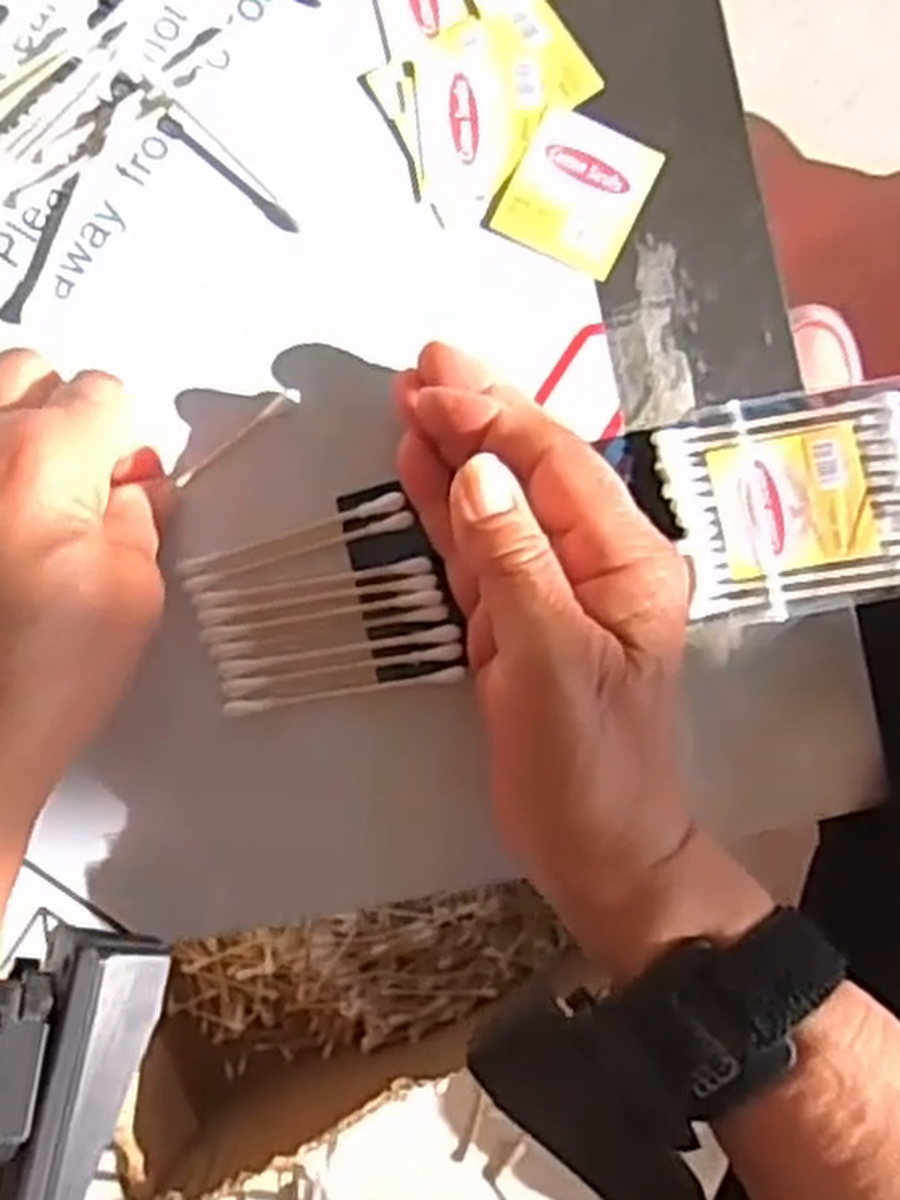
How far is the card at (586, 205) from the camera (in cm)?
35.2
